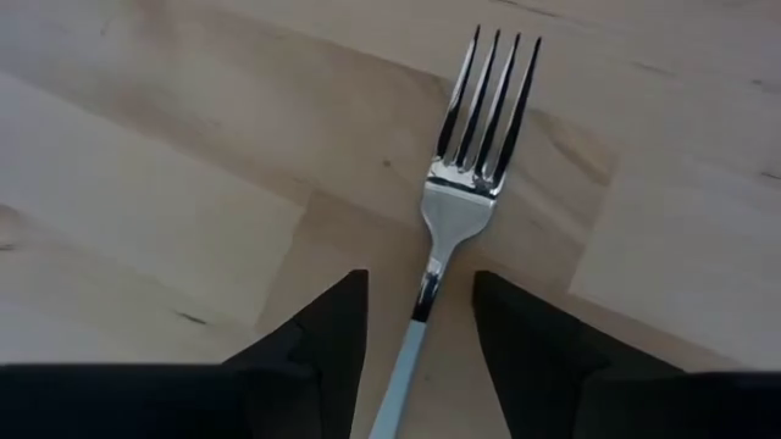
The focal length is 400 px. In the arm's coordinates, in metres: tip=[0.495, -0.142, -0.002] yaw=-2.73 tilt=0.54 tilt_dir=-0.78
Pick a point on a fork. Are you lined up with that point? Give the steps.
Fork: at (469, 183)
Going straight down, the gripper lands at: (429, 292)
Offset right in the picture ≈ 0.012 m
Offset up in the picture ≈ 0.030 m
Picture right, in the arm's axes = (cos(yaw), sin(yaw)) = (cos(-2.73), sin(-2.73)) = (-0.916, -0.400)
Picture up, in the arm's axes = (-sin(yaw), cos(yaw)) = (0.400, -0.916)
Move = offset right × picture right + offset up × picture up = 0.012 × (-0.916, -0.400) + 0.030 × (0.400, -0.916) = (0.001, -0.032) m
New position = tip + move = (0.495, -0.142) + (0.001, -0.032) = (0.496, -0.174) m
Length of the move = √(0.001² + (-0.032)²) = 0.032 m
Lined up (within 0.02 m)? 0.032 ≥ 0.02, so no
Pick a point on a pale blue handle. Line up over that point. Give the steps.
Pale blue handle: at (403, 378)
Going straight down, the gripper lands at: (429, 292)
Offset right in the picture ≈ -0.007 m
Offset up in the picture ≈ -0.024 m
Picture right, in the arm's axes = (cos(yaw), sin(yaw)) = (cos(-2.73), sin(-2.73)) = (-0.916, -0.400)
Picture up, in the arm's axes = (-sin(yaw), cos(yaw)) = (0.400, -0.916)
Move = offset right × picture right + offset up × picture up = -0.007 × (-0.916, -0.400) + (-0.024) × (0.400, -0.916) = (-0.003, 0.025) m
New position = tip + move = (0.495, -0.142) + (-0.003, 0.025) = (0.492, -0.117) m
Length of the move = √((-0.003)² + 0.025²) = 0.025 m
Already lined up (within 0.02 m)? 0.025 ≥ 0.02, so no
